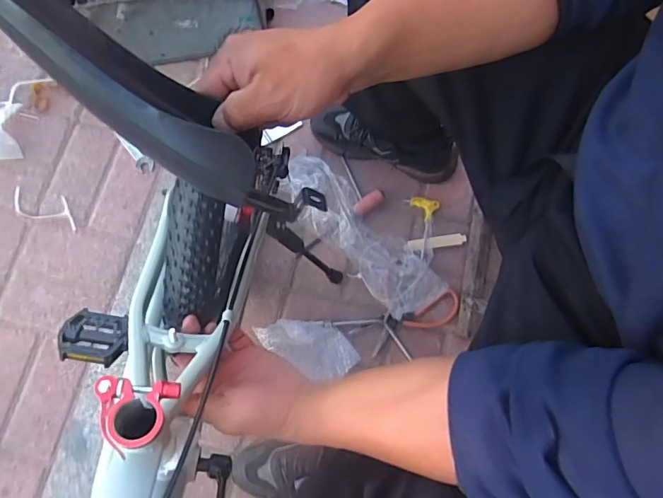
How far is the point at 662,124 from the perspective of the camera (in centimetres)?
32.3

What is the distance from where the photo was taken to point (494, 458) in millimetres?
322

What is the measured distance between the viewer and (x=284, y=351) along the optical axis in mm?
792

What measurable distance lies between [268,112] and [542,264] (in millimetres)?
283

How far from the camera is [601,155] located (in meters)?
0.35

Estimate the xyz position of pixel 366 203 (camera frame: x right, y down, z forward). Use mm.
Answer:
(65, -85, 865)

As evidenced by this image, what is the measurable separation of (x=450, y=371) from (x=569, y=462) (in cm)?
10.9

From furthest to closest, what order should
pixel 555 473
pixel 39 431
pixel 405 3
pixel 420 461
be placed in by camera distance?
pixel 39 431 > pixel 420 461 > pixel 405 3 > pixel 555 473

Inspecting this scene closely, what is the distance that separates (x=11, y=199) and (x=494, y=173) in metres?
0.88

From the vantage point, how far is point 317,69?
1.094ft

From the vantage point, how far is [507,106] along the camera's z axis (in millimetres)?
458

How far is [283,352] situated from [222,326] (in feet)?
1.16

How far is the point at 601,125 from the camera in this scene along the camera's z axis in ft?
1.21

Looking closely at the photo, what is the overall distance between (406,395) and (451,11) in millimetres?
306

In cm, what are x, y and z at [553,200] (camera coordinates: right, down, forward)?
(19.7, -4.3, 41.0)

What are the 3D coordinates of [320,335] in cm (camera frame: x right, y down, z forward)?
(-1.9, 15.0, 80.2)

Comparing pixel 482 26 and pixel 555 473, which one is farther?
pixel 482 26

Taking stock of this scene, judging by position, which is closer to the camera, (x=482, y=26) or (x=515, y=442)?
(x=515, y=442)

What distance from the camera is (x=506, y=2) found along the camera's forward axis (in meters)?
0.36

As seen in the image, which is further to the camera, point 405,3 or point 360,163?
point 360,163

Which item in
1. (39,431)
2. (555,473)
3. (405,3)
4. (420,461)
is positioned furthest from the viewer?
(39,431)

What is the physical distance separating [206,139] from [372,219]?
1.911ft

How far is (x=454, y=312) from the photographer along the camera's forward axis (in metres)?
0.83
